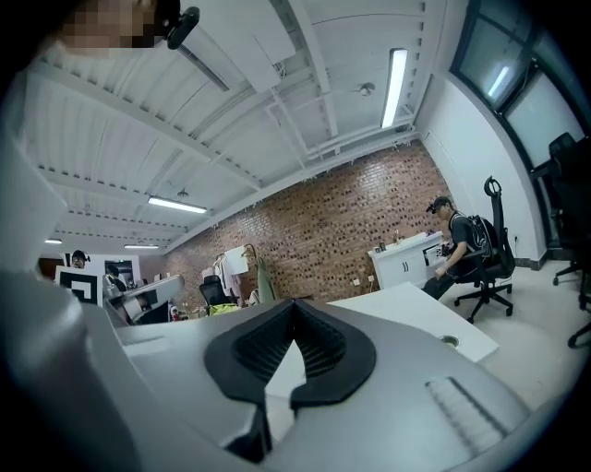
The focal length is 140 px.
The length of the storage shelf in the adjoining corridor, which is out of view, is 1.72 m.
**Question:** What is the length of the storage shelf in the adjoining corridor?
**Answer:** The storage shelf in the adjoining corridor is 1.72 m long.

**Question:** Taking depth into account, what's the distance between point (394,194) and the table at pixel (416,309), in meters?
**Answer:** 2.16

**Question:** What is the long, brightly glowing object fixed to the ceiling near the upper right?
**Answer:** It is a ceiling light.

**Question:** Distance of point (226,178) from the lens, in meters?
**Answer:** 2.39

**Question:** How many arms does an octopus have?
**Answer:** Eight arms.

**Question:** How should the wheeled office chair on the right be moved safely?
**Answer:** One should make sure that no one is seated in it, then hold it by the backrest and roll it slowly across the floor.

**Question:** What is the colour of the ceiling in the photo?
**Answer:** The ceiling is white.

